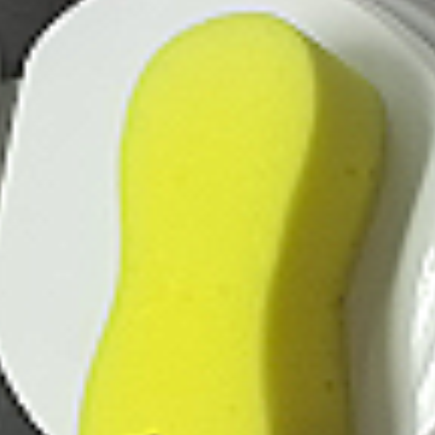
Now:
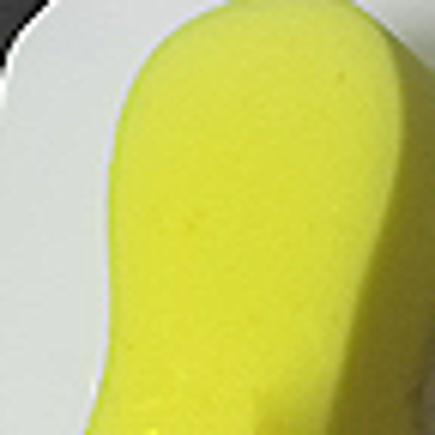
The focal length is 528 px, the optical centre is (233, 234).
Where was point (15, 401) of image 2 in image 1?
[33, 354]
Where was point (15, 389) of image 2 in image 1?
[33, 344]
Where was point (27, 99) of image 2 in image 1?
[44, 96]
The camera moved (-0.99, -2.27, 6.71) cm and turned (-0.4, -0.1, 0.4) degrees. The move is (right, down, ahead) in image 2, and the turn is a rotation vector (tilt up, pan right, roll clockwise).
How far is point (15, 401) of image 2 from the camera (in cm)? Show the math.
Same point in image 1: (33, 354)
Lens distortion: small
Corrected for the turn = (33, 354) rotated by (0.4, 0.1, -0.4) degrees = (35, 351)
Parallax in y = 351 - 401 = -50 px
Pixels from centre = 351 - 234 = 117 px
Depth = (focal length * move down - pixels from centre * move ahead) / parallax = (528 * (-2.27) - 117 * 6.71) / (-50) = (-1198.56 - 785.07) / (-50) = -1983.63 / (-50) = 39.7 cm
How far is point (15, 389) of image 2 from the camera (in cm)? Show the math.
Same point in image 1: (33, 344)
Lens distortion: small
Corrected for the turn = (33, 344) rotated by (0.4, 0.1, -0.4) degrees = (35, 341)
Parallax in y = 341 - 389 = -48 px
Pixels from centre = 341 - 234 = 107 px
Depth = (focal length * move down - pixels from centre * move ahead) / parallax = (528 * (-2.27) - 107 * 6.71) / (-48) = (-1198.56 - 717.97) / (-48) = -1916.53 / (-48) = 39.9 cm
